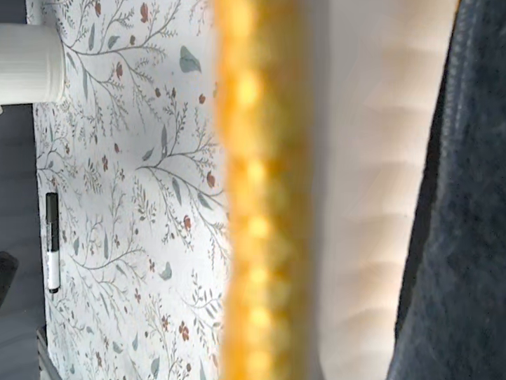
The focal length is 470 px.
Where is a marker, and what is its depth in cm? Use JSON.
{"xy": [50, 195], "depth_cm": 66.1}
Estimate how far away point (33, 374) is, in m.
0.89
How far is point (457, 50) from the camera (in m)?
0.16
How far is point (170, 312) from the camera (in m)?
0.42
